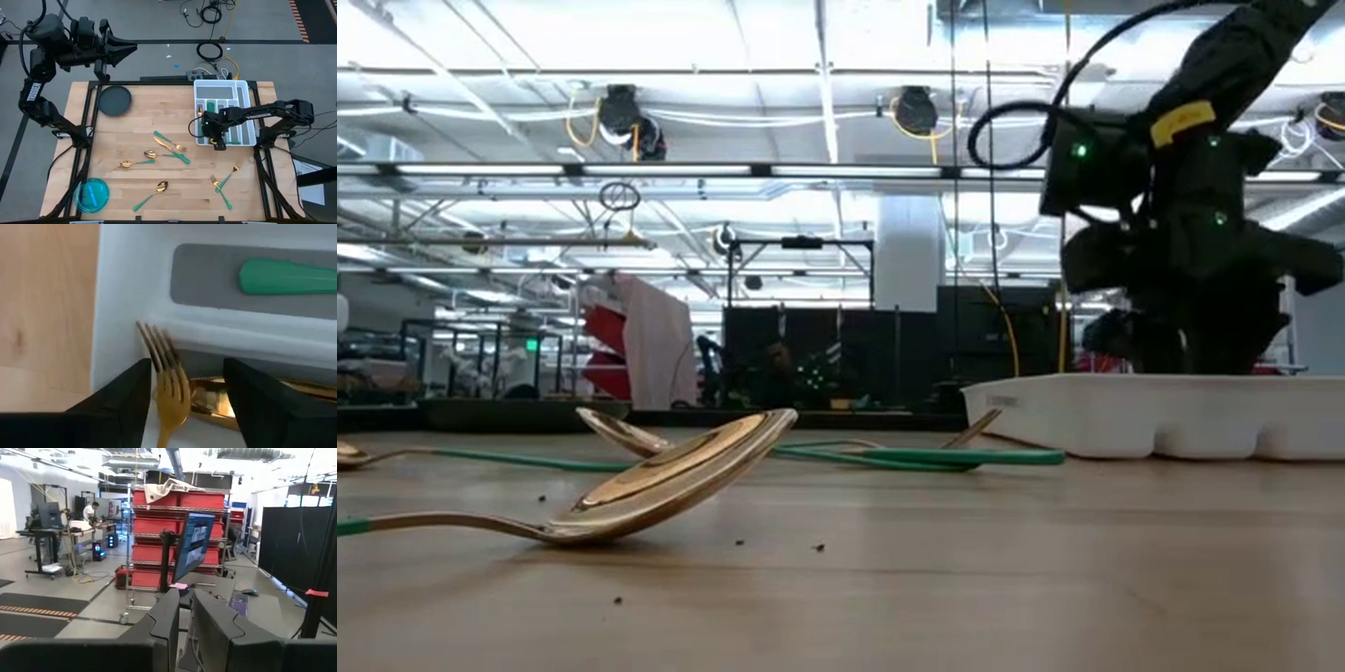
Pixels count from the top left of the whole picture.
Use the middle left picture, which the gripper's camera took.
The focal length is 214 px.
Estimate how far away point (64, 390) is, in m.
0.134
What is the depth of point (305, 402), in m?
0.065
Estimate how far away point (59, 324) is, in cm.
13.0
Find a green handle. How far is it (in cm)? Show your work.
Location: (310, 276)
Edges: (307, 265), (307, 293)
Apparent size = 293 - 265 = 28 px
Real size ≈ 1.3 cm
Depth = focal length · real size / apparent size = 214 · 1.3 / 28 = 9.9 cm
